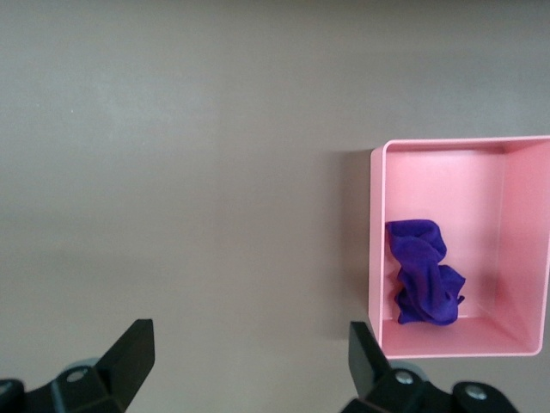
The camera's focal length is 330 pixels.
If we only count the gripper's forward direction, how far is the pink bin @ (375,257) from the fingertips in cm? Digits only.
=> 34.4
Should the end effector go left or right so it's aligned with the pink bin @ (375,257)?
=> right
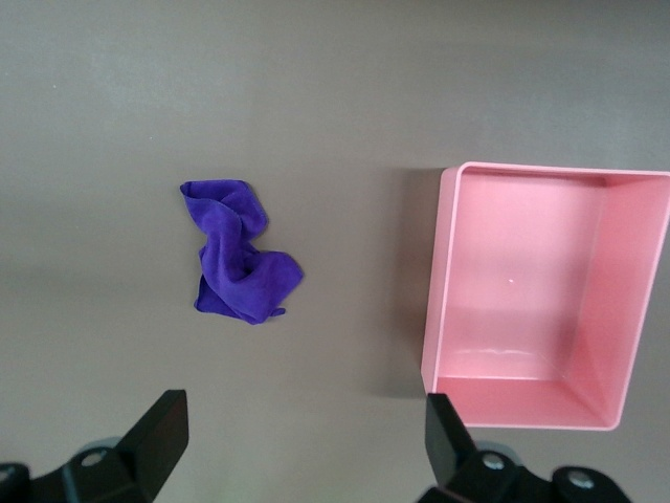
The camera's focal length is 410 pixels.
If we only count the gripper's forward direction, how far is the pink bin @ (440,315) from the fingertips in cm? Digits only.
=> 30.9
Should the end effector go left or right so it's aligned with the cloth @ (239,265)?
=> left
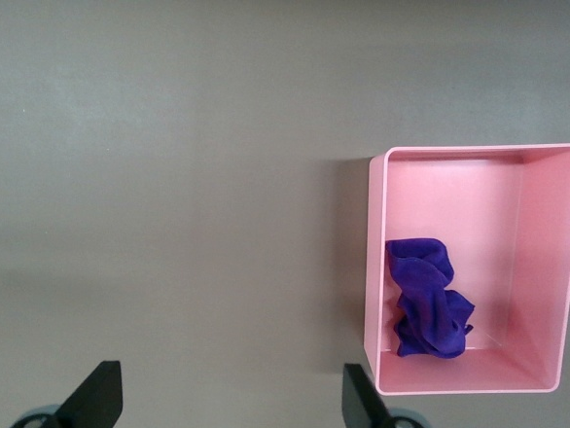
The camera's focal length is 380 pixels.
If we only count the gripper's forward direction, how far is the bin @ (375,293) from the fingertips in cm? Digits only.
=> 33.4
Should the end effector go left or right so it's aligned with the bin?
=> right
